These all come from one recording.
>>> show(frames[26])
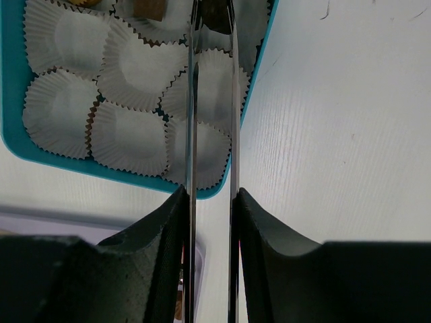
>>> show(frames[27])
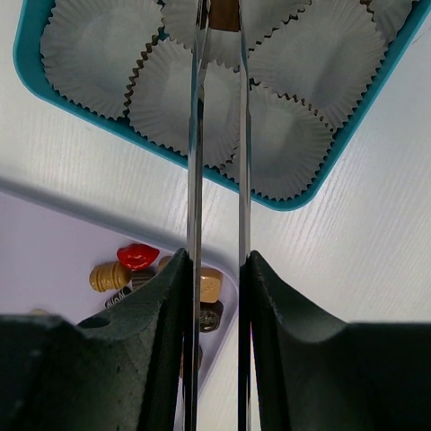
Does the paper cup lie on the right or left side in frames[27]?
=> Left.
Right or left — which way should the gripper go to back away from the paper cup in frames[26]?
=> Right.
